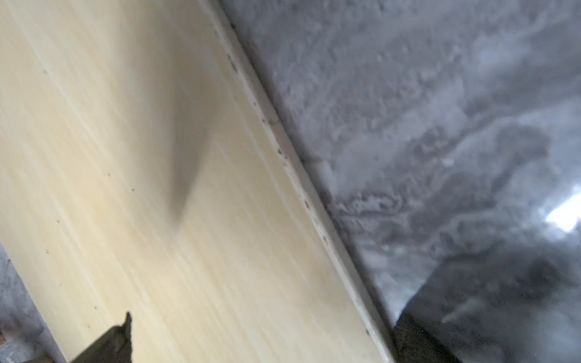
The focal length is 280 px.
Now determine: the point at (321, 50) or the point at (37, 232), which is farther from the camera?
The point at (37, 232).

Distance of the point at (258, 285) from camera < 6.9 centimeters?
No.

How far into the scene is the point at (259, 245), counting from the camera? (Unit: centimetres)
10.7 centimeters.

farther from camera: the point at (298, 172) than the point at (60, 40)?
No.

